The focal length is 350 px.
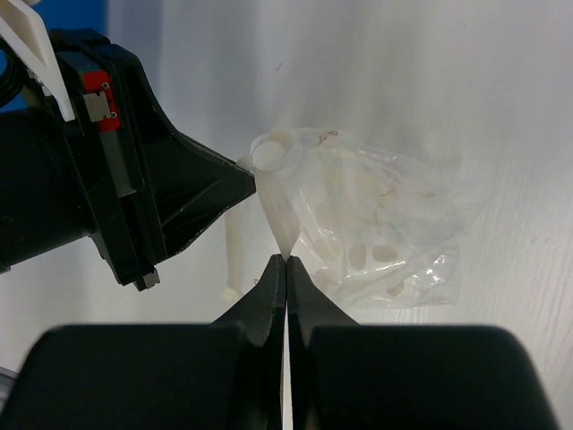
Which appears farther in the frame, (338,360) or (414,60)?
(414,60)

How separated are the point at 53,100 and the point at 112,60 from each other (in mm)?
24

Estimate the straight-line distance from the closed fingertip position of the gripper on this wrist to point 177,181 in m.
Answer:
0.073

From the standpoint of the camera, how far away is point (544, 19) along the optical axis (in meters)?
0.219

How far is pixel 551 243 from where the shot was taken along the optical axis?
24.6cm

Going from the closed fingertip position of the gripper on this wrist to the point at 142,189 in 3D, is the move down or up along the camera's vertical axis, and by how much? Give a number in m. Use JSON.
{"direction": "up", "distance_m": 0.032}

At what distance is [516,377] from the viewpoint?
0.031 meters

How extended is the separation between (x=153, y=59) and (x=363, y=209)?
222mm

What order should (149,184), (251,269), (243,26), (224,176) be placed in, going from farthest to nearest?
1. (251,269)
2. (243,26)
3. (224,176)
4. (149,184)

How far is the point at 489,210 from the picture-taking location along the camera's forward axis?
0.253 meters

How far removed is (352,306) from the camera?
0.290 m

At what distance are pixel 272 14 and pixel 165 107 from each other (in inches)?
4.77

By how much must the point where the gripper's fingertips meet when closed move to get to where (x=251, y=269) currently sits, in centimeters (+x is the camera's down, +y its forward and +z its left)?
(2.7, 17.2, 3.4)

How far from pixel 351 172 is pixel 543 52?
143 mm

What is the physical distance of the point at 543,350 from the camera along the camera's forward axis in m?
0.263

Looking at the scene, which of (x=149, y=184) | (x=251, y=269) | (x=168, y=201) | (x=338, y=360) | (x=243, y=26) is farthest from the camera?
(x=251, y=269)

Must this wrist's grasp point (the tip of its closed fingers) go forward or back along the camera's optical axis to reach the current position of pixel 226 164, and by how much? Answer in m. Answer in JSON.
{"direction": "forward", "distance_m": 0.050}

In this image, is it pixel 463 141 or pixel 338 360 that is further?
pixel 463 141

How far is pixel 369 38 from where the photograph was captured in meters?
0.250

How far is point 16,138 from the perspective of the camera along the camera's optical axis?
0.126 meters

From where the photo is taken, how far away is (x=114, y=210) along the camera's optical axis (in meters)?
0.142

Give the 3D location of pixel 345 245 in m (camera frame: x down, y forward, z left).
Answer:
(0.020, 0.264, -0.041)

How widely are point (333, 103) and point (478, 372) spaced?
258 mm

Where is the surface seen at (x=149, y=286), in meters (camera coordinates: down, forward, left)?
(0.032, 0.167, 0.068)

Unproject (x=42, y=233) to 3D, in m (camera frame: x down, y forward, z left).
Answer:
(0.006, 0.136, 0.097)

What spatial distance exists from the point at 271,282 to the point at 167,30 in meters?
0.273

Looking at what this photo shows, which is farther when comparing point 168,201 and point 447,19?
point 447,19
